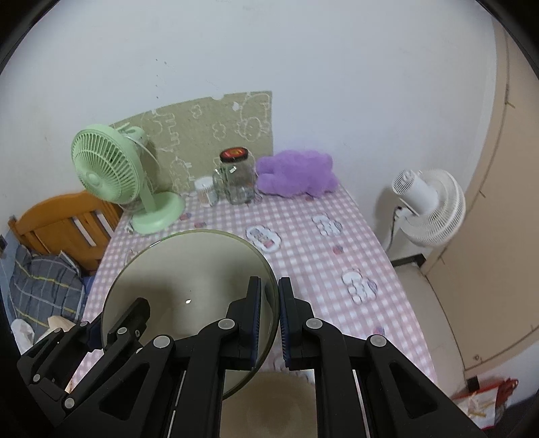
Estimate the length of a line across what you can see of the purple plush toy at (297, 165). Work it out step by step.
Physical span ≈ 12.1 cm
Opposite edges: (297, 150), (297, 194)
Apparent span = 194 - 150 = 44 px
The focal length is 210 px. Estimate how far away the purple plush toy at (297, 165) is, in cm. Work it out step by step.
Distance = focal length * physical span / apparent span = 210 * 12.1 / 44 = 57.8 cm
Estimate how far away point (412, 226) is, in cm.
58.4
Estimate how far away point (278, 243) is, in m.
0.452
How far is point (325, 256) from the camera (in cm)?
42.1
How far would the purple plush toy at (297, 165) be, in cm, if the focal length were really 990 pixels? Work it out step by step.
Distance = focal length * physical span / apparent span = 990 * 12.1 / 44 = 272.2 cm
